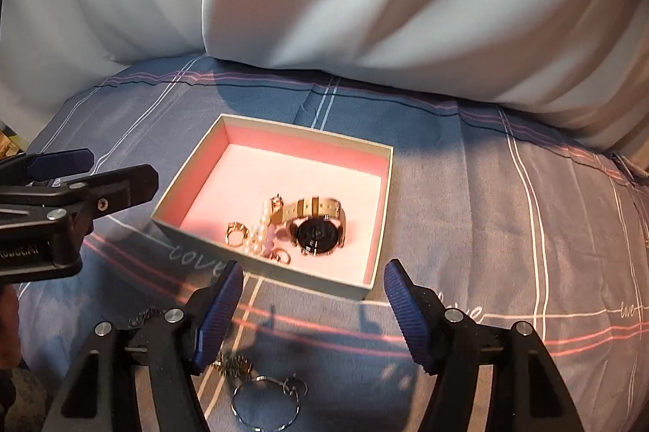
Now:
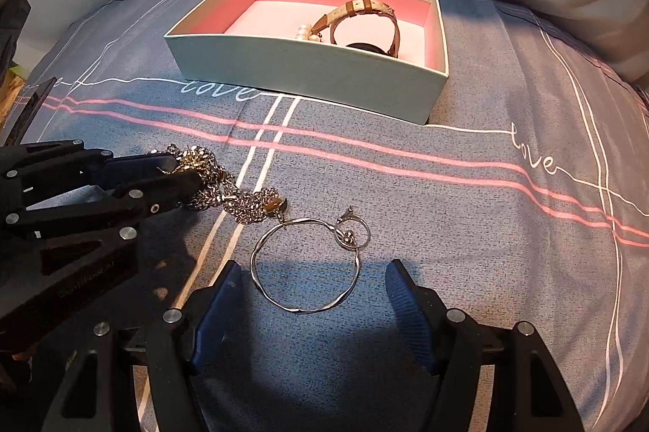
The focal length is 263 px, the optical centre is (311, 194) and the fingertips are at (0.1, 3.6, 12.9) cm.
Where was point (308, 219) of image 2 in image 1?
[267, 378]
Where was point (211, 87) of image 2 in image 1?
[193, 257]
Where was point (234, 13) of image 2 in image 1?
[210, 163]
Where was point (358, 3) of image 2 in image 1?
[307, 206]
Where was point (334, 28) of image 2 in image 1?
[288, 225]
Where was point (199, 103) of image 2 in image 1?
[184, 272]
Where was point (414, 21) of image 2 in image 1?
[371, 172]
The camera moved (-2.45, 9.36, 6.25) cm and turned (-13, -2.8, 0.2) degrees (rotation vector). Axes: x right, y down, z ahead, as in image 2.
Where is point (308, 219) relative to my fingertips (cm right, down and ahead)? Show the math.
Same point in image 1: (267, 378)
Lens distortion: too large to triangulate
Depth by eye ≈ 14.2 cm
Right of the camera = (x - centre x) * depth / focal length = (308 - 311) * 14.2 / 263 = -0.2 cm
Down from the camera = (y - centre y) * depth / focal length = (219 - 194) * 14.2 / 263 = 1.3 cm
From the fingertips = (right, down, depth) - fingertips = (-0.2, 1.3, 14.2) - (0.1, 3.6, 12.9) = (-0.3, -2.3, 1.3) cm
Would the fingertips close on that exact spot? no
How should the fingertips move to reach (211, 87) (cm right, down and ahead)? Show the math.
Same point in image 1: (193, 257)
Lens distortion: too large to triangulate
Depth by eye ≈ 18.7 cm
Right of the camera ≈ -7.9 cm
Down from the camera ≈ -8.6 cm
From the fingertips = (right, down, depth) - fingertips = (-7.9, -8.6, 18.7) - (0.1, 3.6, 12.9) = (-8.0, -12.2, 5.8) cm
Would the fingertips close on that exact spot? no
